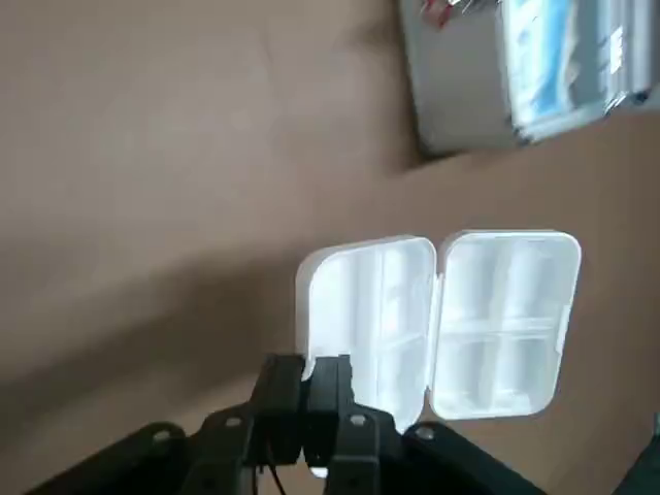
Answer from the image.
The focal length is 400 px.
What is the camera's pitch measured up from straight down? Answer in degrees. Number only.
32
